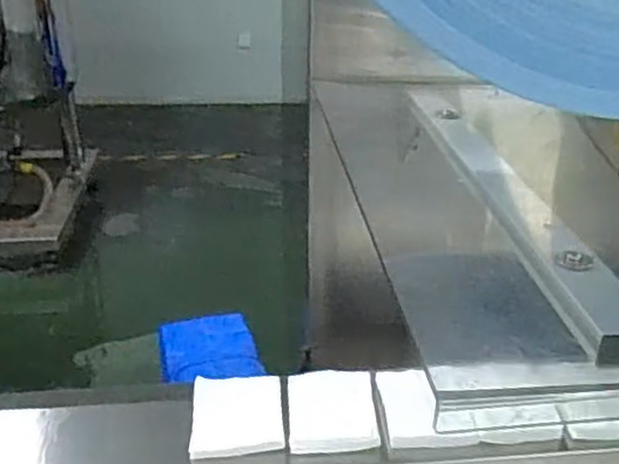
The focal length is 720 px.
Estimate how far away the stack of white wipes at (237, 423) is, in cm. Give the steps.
Endpoints: (192, 418), (282, 418)
True size ≈ 7.4 cm
Apparent size = 282 - 192 = 90 px
Depth = focal length * true size / apparent size = 720 * 7.4 / 90 = 59.2 cm
